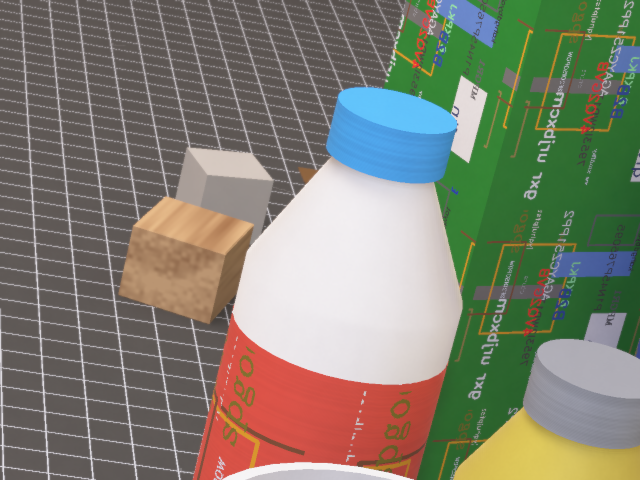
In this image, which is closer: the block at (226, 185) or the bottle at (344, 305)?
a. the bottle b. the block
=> a.
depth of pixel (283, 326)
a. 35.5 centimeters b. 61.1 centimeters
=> b.
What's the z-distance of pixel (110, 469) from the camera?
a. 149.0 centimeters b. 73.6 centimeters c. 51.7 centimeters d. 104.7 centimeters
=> b.
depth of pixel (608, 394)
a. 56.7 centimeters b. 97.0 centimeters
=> a.
